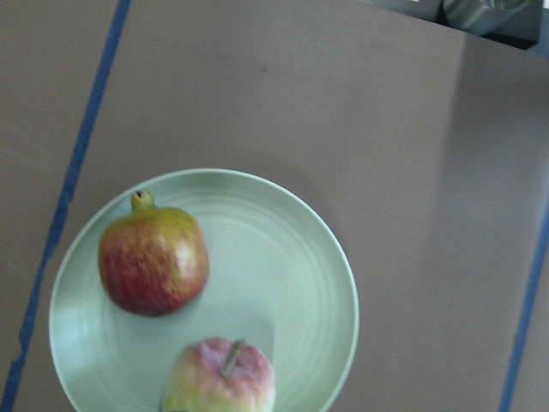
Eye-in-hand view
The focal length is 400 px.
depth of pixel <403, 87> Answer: 34.3 centimeters.
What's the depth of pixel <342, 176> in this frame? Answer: 33.5 centimeters, roughly.
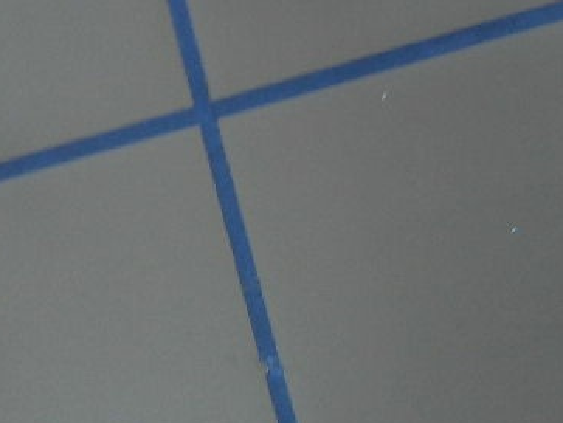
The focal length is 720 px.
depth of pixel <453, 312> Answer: 37.3 centimeters.
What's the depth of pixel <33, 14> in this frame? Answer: 39.0 centimeters, roughly.
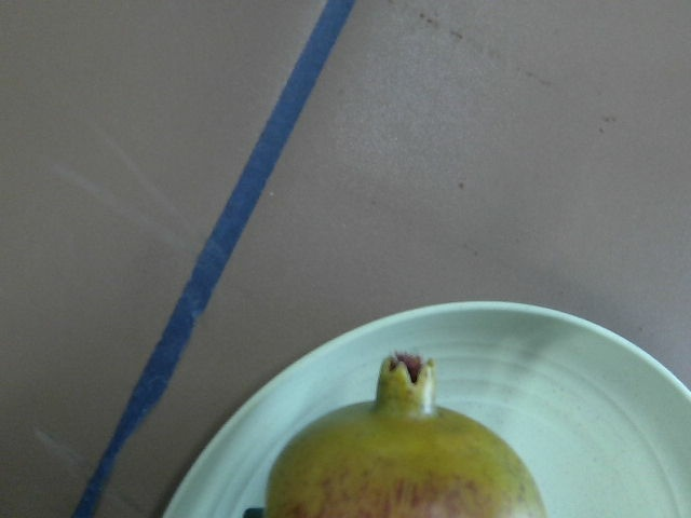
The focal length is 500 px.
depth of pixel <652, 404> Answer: 19.2 centimeters.
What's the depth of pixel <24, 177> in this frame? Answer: 17.8 centimeters, roughly.
